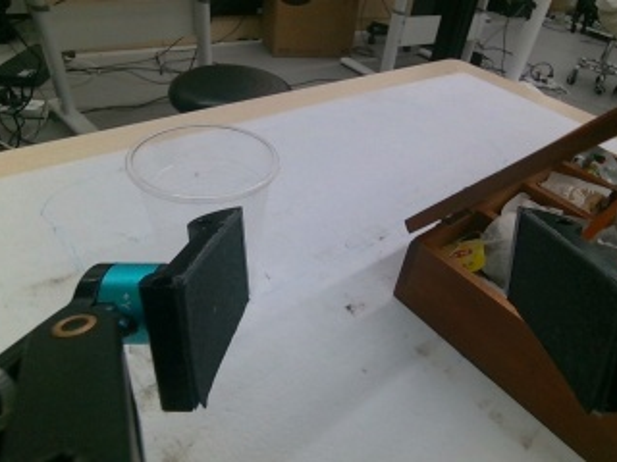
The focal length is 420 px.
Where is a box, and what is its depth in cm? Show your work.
Location: (309, 25)
Edge pixels: (263, 28), (353, 28)
Span in the image = 353 − 263 = 90 px
True span ≈ 55.9 cm
Distance from the camera = focal length × true span ÷ span in the image = 420 × 55.9 ÷ 90 = 260.9 cm
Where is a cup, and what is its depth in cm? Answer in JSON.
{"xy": [201, 168], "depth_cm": 23.3}
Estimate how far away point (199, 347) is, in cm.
7.7
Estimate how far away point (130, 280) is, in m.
0.08
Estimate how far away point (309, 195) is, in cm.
35.2
